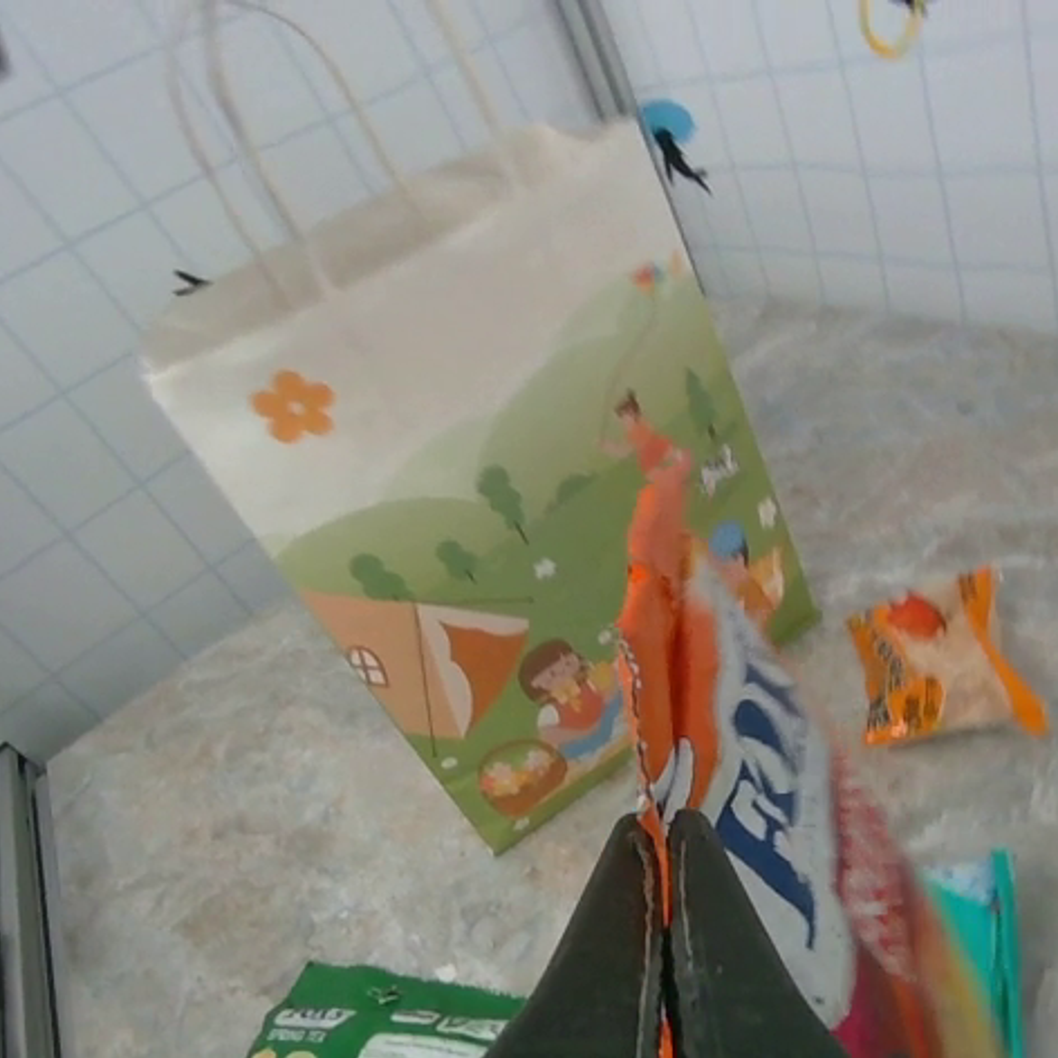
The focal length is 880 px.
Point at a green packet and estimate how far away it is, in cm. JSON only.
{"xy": [350, 1021], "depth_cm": 36.4}
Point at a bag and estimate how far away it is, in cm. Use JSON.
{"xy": [435, 393], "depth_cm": 31.1}
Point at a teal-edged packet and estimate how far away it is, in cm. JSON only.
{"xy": [973, 895], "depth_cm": 30.0}
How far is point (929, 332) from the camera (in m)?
0.664
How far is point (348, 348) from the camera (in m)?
0.290
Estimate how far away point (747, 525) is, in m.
0.414
